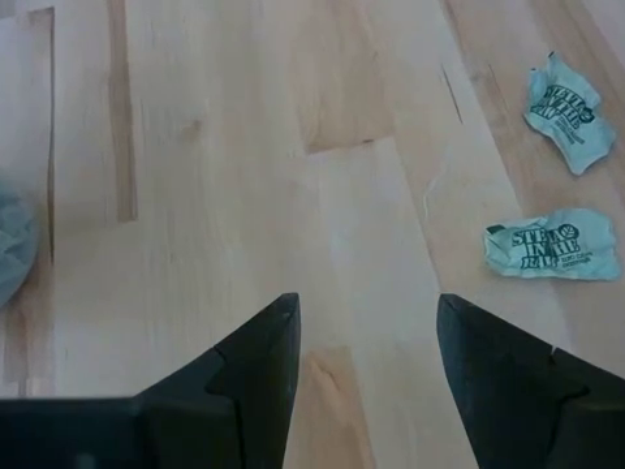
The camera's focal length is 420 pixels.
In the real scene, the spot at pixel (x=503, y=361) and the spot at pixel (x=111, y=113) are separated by 23.1 centimetres, point to point.
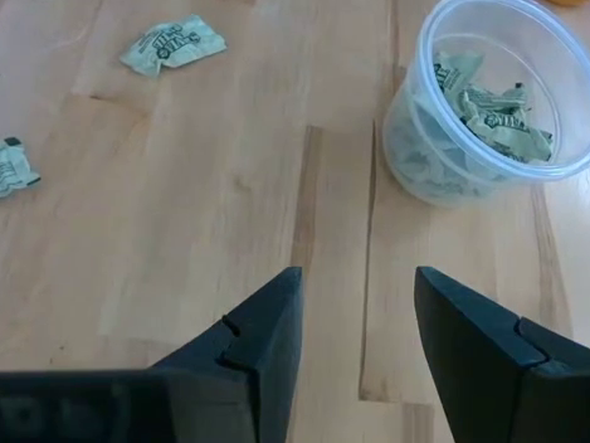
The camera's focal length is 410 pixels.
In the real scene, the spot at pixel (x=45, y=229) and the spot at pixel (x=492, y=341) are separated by 20.8 centimetres, point to point.
